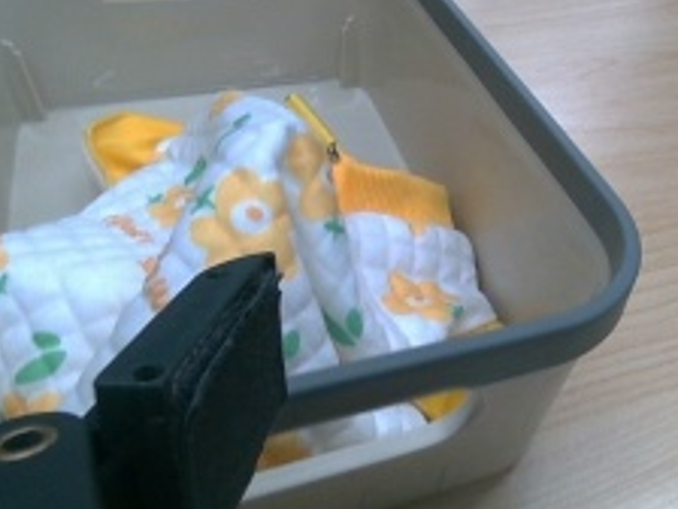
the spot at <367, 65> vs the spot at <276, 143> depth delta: 0.186 meters
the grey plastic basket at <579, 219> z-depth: 0.182 meters
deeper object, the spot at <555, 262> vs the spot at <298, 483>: the spot at <555, 262>
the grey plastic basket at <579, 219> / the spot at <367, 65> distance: 0.204 meters
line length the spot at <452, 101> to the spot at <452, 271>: 0.068 meters
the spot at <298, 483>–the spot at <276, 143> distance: 0.083 meters
